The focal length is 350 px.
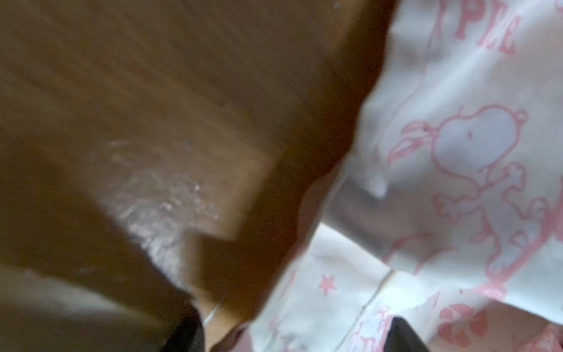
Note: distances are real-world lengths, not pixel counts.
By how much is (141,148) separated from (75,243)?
2.3cm

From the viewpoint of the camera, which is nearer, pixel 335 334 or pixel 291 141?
pixel 291 141

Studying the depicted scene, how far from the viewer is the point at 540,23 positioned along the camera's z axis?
8.9cm

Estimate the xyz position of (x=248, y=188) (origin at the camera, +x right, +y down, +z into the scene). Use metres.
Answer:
(-0.008, 0.003, 0.089)

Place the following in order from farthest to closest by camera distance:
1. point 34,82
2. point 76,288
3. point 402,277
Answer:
point 402,277
point 76,288
point 34,82

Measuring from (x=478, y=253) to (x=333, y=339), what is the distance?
5.0 centimetres

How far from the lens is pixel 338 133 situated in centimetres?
9.5

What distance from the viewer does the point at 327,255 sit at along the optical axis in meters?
0.099

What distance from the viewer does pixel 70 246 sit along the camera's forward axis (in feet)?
0.239

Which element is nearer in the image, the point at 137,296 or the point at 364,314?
the point at 137,296

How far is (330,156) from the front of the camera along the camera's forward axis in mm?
98

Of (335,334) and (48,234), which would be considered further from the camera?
(335,334)

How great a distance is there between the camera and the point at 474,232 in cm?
9.5

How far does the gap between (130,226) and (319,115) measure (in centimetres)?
5.0

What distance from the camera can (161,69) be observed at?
0.064 m

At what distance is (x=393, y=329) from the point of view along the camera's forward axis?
0.088 m

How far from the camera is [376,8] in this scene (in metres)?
0.080

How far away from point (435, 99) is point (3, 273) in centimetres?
9.9

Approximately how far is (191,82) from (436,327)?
0.134 meters

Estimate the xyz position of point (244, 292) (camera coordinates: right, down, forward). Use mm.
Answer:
(-11, 32, 108)

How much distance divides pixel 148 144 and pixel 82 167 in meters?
0.012

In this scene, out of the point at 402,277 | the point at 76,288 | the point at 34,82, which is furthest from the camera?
the point at 402,277

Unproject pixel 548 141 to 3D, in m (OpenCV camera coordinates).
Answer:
(0.073, -0.009, 0.094)
